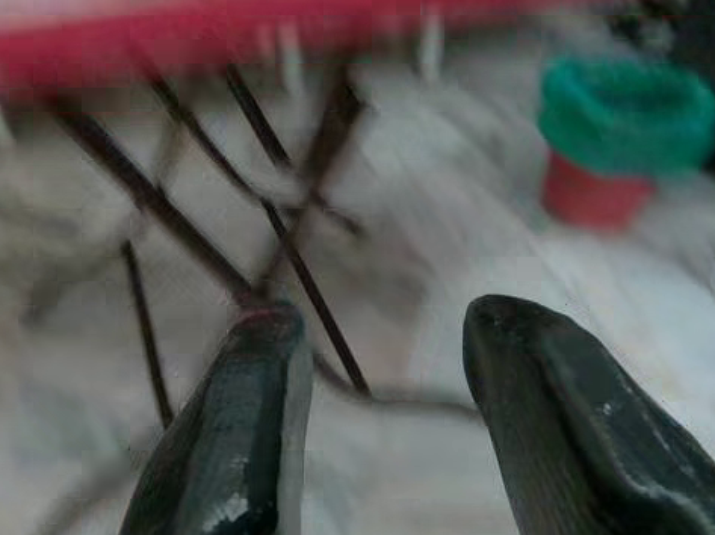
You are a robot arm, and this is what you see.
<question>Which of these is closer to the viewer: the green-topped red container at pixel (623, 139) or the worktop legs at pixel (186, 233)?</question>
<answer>That would be the worktop legs.</answer>
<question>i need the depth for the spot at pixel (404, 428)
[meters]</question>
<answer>About 0.863 meters.</answer>
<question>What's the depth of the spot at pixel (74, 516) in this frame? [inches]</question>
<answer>About 29.8 inches.</answer>
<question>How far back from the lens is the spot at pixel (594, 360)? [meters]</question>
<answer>Depth: 0.072 meters.</answer>
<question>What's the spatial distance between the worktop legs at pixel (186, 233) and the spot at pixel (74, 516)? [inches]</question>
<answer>Looks like 18.9 inches.</answer>
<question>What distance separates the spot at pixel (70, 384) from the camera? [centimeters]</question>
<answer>I'd say 86.2 centimeters.</answer>
